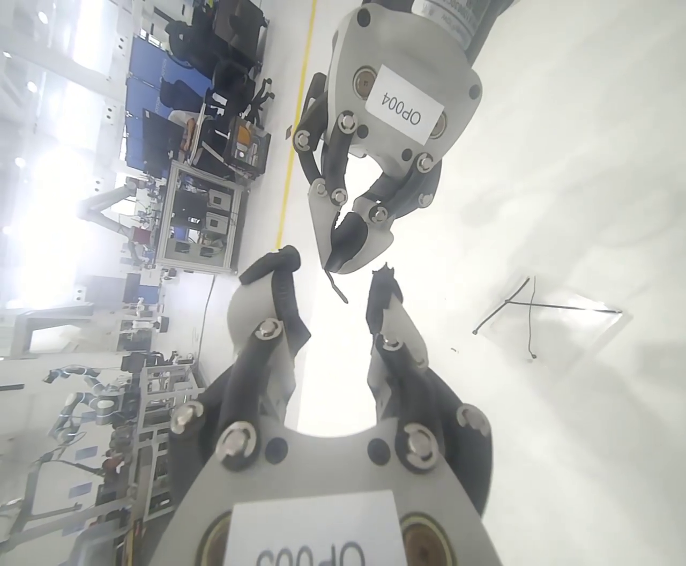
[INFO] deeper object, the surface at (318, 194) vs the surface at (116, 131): surface at (116, 131)
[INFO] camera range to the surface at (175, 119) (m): 2.65
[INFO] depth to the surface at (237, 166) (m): 2.87
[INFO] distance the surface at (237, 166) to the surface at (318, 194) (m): 3.22
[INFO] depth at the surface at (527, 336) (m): 0.29
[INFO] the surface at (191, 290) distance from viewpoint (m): 5.05
